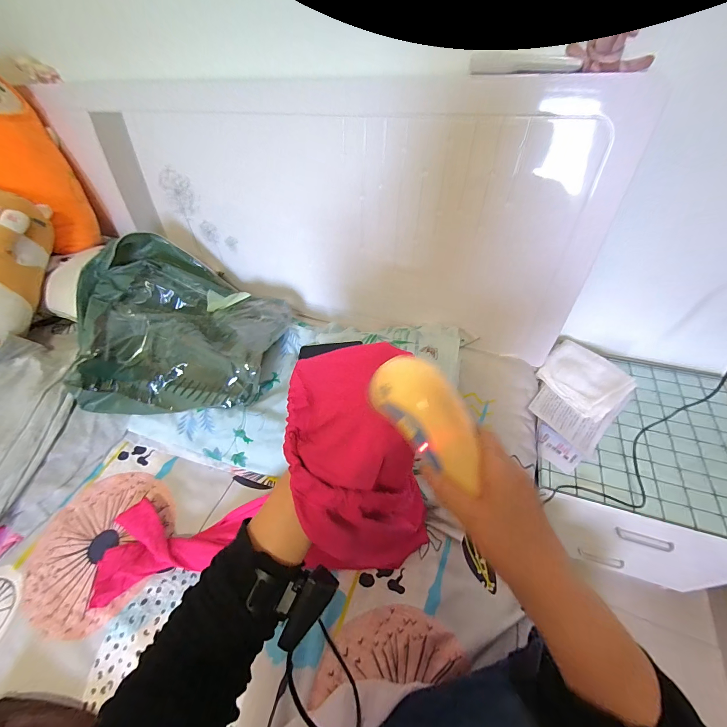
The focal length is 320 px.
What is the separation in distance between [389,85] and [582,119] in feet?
1.812

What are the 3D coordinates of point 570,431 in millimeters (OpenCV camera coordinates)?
(457, 149, 714)

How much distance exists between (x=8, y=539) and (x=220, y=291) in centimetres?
66.3

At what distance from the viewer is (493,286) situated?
2.320ft

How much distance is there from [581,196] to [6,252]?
123.1 cm

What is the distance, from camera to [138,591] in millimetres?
567

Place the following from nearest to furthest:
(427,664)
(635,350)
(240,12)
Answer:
(427,664), (635,350), (240,12)

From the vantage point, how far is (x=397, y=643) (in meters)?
0.492

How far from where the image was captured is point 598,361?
0.799 metres

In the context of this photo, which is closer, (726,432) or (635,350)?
(726,432)

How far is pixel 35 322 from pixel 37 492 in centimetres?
50.0

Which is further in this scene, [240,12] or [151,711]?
[240,12]

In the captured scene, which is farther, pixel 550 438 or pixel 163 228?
pixel 163 228

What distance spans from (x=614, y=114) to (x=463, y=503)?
643 millimetres

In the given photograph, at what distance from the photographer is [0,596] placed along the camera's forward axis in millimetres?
570

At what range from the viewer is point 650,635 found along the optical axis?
867 mm

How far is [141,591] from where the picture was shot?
0.567 meters

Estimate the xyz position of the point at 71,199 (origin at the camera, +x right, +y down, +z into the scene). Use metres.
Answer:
(-0.847, -0.475, 0.940)

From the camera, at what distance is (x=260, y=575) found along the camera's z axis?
300mm

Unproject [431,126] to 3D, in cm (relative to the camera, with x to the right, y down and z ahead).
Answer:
(12.0, -42.0, 57.4)

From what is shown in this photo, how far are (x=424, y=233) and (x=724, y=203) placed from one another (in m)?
0.634

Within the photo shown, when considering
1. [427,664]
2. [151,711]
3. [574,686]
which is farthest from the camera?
[427,664]

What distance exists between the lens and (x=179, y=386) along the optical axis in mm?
703
